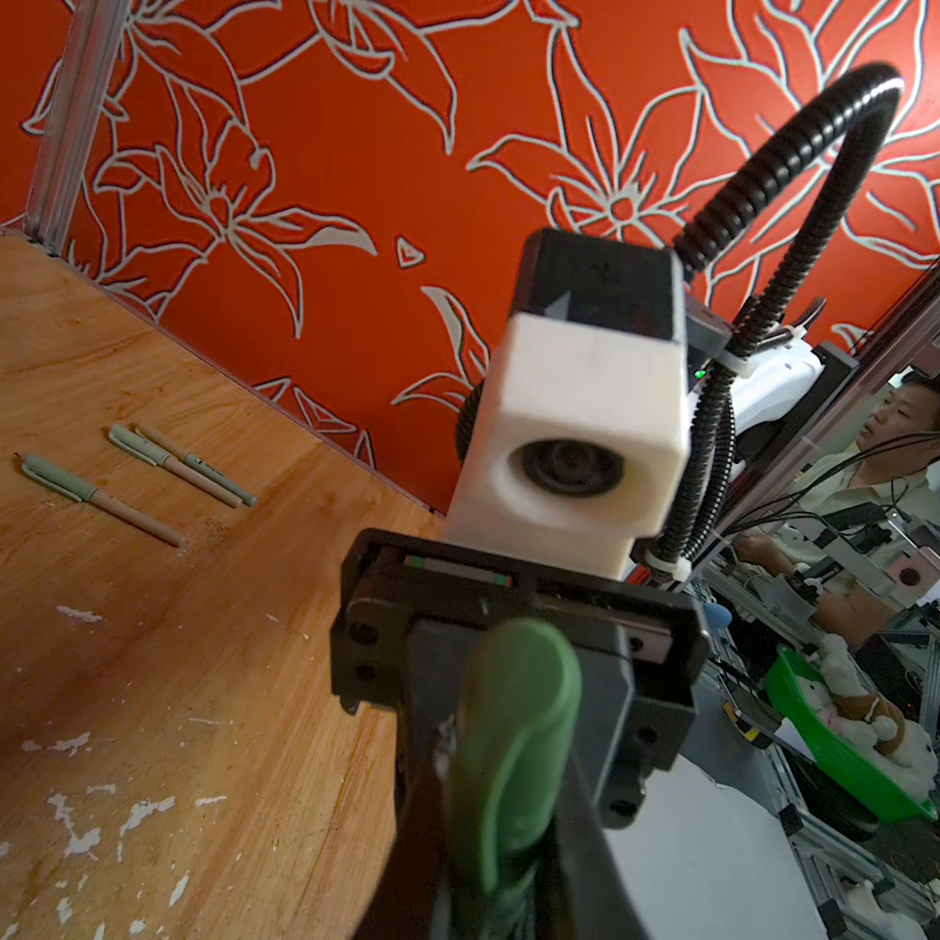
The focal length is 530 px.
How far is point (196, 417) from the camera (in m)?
0.613
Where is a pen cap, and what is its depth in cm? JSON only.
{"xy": [517, 733], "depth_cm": 6.6}
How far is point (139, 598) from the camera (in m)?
0.415
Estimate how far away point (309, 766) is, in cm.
39.6
